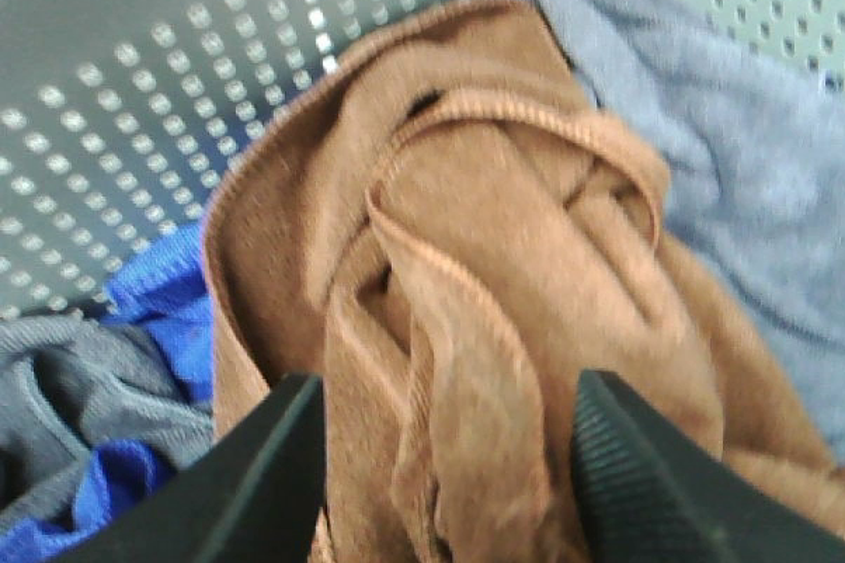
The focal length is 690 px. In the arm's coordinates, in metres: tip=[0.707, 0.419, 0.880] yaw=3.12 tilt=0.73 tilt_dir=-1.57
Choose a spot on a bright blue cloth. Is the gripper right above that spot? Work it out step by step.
Bright blue cloth: pixel (122, 473)
Where the gripper would land: (445, 440)
Error right in the picture ≈ -0.091 m
Error up in the picture ≈ -0.005 m
Picture right, in the arm's axes = (cos(yaw), sin(yaw)) = (cos(3.12), sin(3.12)) = (-1.000, 0.022)
Picture up, in the arm's axes = (-sin(yaw), cos(yaw)) = (-0.022, -1.000)
Move = error right · picture right + error up · picture up = -0.091 · (-1.000, 0.022) + (-0.005) · (-0.022, -1.000) = (0.091, 0.003) m
New position = tip + move = (0.707, 0.419) + (0.091, 0.003) = (0.798, 0.422) m
Length of the move = √(0.091² + 0.003²) = 0.091 m
Lined up (within 0.02 m)? 0.091 ≥ 0.02, so no
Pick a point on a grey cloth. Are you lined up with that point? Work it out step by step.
Grey cloth: pixel (783, 197)
Where the gripper would land: (445, 440)
Error right in the picture ≈ 0.115 m
Error up in the picture ≈ 0.087 m
Picture right, in the arm's axes = (cos(yaw), sin(yaw)) = (cos(3.12), sin(3.12)) = (-1.000, 0.022)
Picture up, in the arm's axes = (-sin(yaw), cos(yaw)) = (-0.022, -1.000)
Move = error right · picture right + error up · picture up = 0.115 · (-1.000, 0.022) + 0.087 · (-0.022, -1.000) = (-0.117, -0.084) m
New position = tip + move = (0.707, 0.419) + (-0.117, -0.084) = (0.590, 0.335) m
Length of the move = √((-0.117)² + (-0.084)²) = 0.144 m
Lined up (within 0.02 m)? 0.144 ≥ 0.02, so no
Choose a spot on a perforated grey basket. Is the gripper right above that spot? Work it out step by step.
Perforated grey basket: pixel (155, 49)
Where the gripper would land: (445, 440)
Error right in the picture ≈ -0.076 m
Error up in the picture ≈ 0.097 m
Picture right, in the arm's axes = (cos(yaw), sin(yaw)) = (cos(3.12), sin(3.12)) = (-1.000, 0.022)
Picture up, in the arm's axes = (-sin(yaw), cos(yaw)) = (-0.022, -1.000)
Move = error right · picture right + error up · picture up = -0.076 · (-1.000, 0.022) + 0.097 · (-0.022, -1.000) = (0.074, -0.099) m
New position = tip + move = (0.707, 0.419) + (0.074, -0.099) = (0.781, 0.320) m
Length of the move = √(0.074² + (-0.099)²) = 0.124 m
Lined up (within 0.02 m)? 0.124 ≥ 0.02, so no
